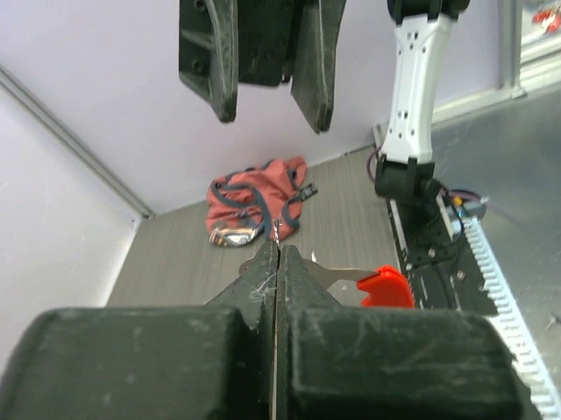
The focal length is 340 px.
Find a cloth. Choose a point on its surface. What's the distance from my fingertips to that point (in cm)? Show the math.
Where the fingertips would meet: pixel (275, 250), depth ≈ 14.9 cm
Cloth: pixel (252, 197), depth ≈ 78.9 cm
Ahead = object depth - fingertip depth = 78.9 - 14.9 = 64.0 cm
Right of the fingertips ≈ -6.3 cm
Down from the fingertips ≈ -5.0 cm
Distance = √(ahead² + right² + down²) = √(64.0² + (-6.3)² + (-5.0)²) = 64.5 cm
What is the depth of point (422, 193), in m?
0.507
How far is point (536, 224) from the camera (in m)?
0.513
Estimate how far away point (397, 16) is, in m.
0.460
